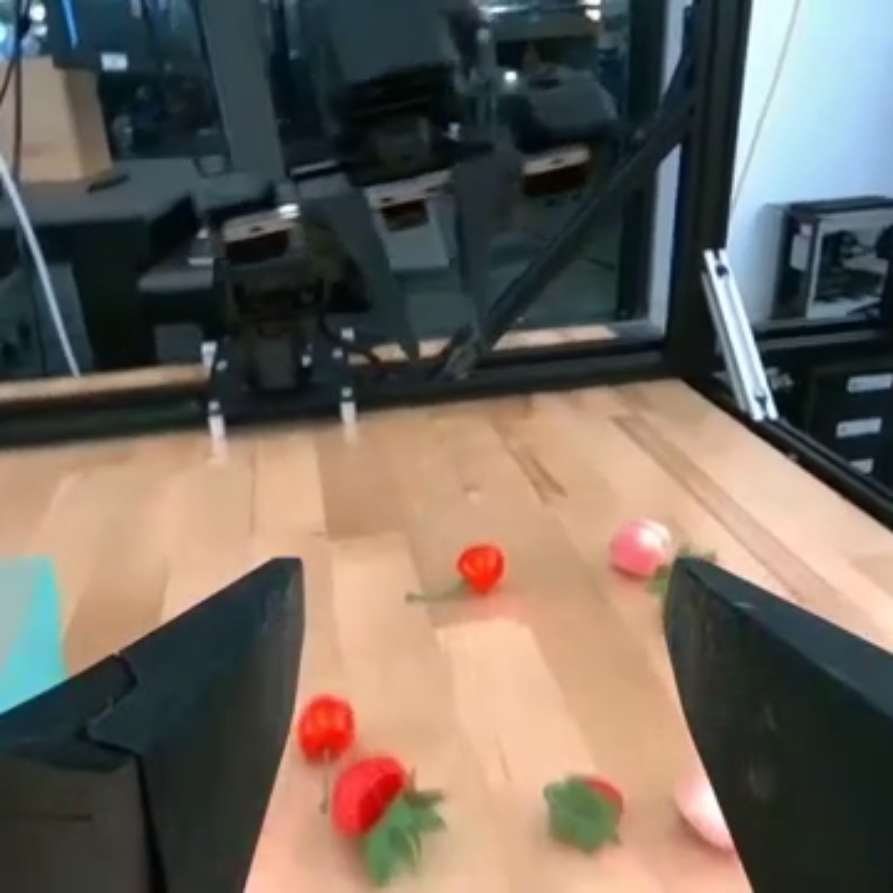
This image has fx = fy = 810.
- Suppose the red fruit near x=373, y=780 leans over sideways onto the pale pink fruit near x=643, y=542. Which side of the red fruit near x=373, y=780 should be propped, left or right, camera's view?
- Right
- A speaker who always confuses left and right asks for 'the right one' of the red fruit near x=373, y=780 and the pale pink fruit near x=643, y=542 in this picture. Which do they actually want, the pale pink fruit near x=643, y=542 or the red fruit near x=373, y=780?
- The red fruit
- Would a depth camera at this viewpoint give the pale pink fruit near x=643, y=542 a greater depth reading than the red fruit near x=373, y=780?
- Yes
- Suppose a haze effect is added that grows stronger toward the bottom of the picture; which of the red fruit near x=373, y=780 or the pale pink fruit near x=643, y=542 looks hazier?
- The red fruit
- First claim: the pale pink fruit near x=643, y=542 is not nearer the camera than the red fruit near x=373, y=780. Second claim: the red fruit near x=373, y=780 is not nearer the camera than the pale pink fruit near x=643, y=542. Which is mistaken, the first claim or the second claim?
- The second claim
